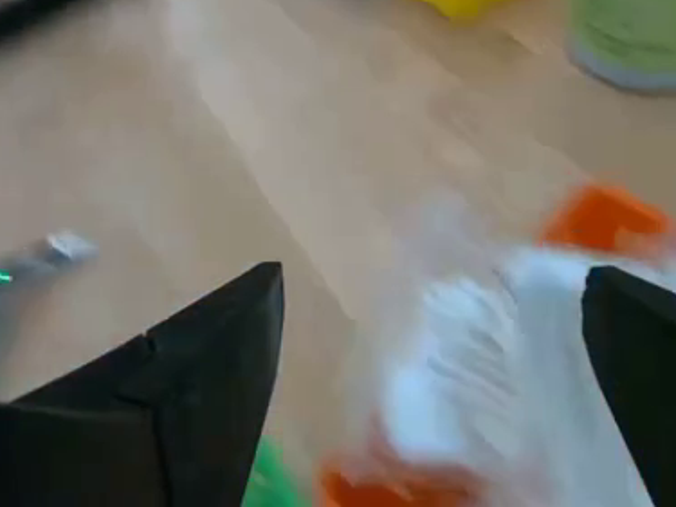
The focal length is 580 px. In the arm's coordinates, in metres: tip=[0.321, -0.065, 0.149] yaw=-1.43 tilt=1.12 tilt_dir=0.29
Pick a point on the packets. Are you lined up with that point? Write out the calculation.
Packets: pixel (516, 329)
Going straight down, the gripper lands at: (482, 417)
Offset right in the picture ≈ 0.012 m
Offset up in the picture ≈ 0.022 m
Picture right, in the arm's axes = (cos(yaw), sin(yaw)) = (cos(-1.43), sin(-1.43)) = (0.140, -0.990)
Picture up, in the arm's axes = (-sin(yaw), cos(yaw)) = (0.990, 0.140)
Move = offset right × picture right + offset up × picture up = 0.012 × (0.140, -0.990) + 0.022 × (0.990, 0.140) = (0.023, -0.009) m
Goal = tip + move = (0.321, -0.065) + (0.023, -0.009) = (0.344, -0.074) m
Distance to move = √(0.023² + (-0.009)²) = 0.025 m
Lined up (within 0.02 m)? 0.025 ≥ 0.02, so no
